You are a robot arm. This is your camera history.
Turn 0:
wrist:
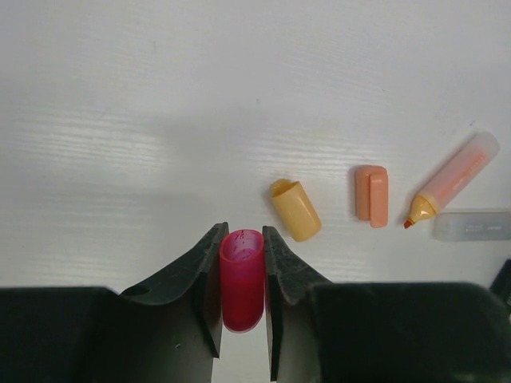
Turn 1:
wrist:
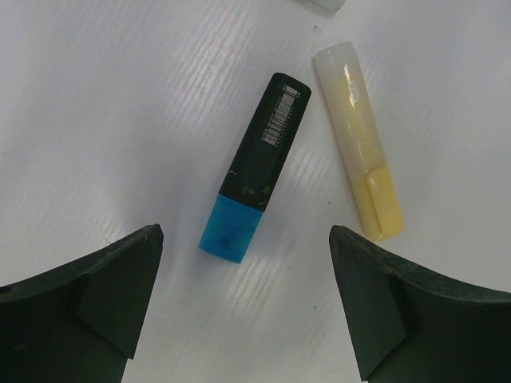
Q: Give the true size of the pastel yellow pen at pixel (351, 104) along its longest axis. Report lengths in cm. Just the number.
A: 12
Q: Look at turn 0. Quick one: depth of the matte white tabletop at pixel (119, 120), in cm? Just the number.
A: 20
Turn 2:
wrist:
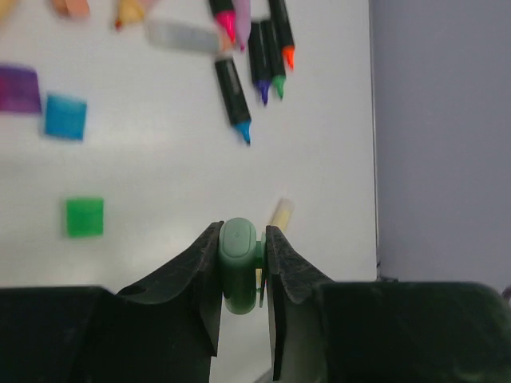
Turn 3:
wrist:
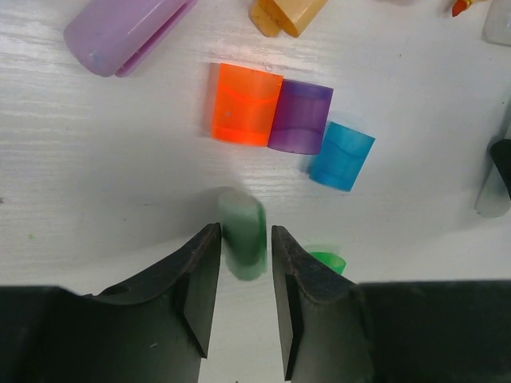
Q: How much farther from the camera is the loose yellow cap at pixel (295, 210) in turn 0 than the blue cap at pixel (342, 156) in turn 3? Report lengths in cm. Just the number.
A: 7
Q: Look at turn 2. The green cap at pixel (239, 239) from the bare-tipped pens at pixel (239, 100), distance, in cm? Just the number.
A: 24
